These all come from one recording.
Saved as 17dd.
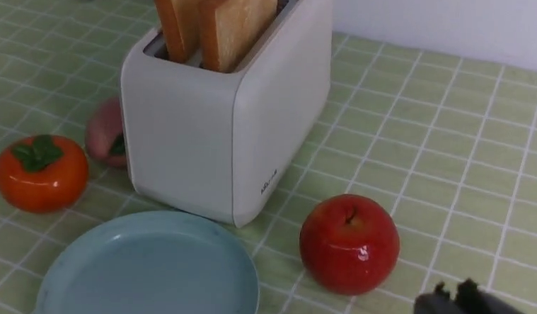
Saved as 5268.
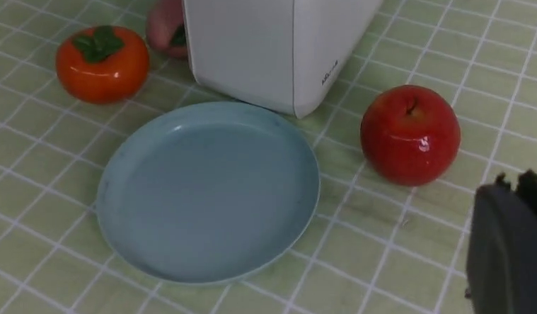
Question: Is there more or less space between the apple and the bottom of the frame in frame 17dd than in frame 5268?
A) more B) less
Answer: B

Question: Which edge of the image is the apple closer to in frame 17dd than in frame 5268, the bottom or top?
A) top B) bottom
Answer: B

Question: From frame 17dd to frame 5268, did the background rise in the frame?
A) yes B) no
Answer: A

